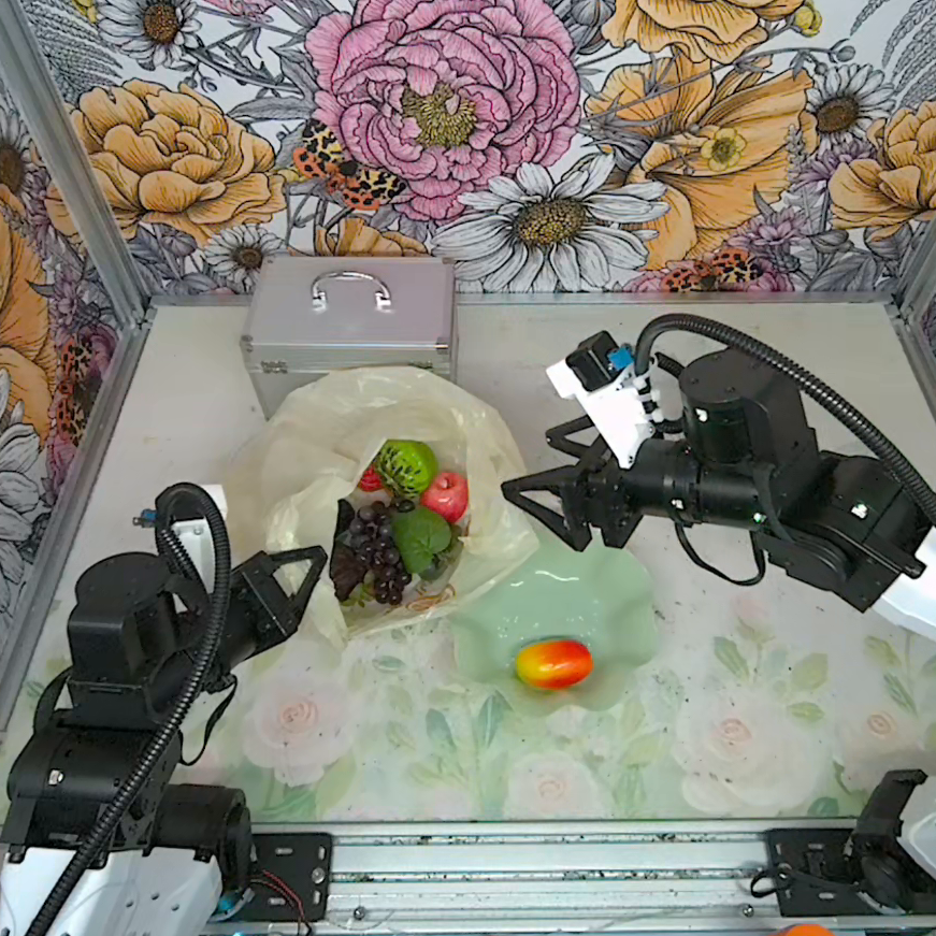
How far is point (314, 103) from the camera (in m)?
1.040
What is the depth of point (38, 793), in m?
0.488
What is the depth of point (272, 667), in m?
0.878
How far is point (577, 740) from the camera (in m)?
0.831
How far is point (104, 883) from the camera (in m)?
0.464
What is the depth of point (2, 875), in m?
0.466
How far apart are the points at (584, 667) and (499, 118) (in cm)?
67.4
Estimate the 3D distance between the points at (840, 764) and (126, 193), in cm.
112.3
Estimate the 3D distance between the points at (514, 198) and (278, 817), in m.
0.803
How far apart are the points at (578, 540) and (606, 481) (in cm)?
5.4
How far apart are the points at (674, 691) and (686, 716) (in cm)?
2.6
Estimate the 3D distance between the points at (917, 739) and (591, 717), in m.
0.335
